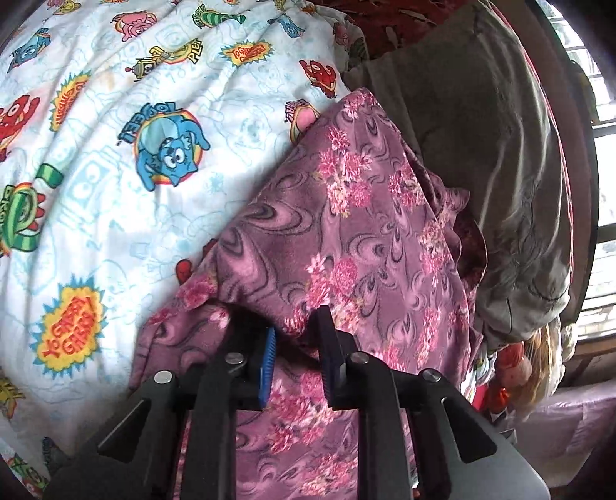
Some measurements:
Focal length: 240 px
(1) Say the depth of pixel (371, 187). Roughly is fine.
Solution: ~159 mm
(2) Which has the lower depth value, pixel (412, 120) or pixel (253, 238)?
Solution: Pixel (253, 238)
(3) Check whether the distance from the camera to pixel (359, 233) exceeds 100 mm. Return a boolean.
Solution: True
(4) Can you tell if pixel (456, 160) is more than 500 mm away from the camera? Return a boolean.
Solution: False
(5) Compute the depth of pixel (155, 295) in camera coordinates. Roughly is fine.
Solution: ~89 mm
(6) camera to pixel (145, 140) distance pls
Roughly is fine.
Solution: ~81 mm
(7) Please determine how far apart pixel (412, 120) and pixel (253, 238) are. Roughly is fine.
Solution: ~248 mm
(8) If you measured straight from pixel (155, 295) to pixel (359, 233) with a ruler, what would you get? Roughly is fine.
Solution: ~118 mm
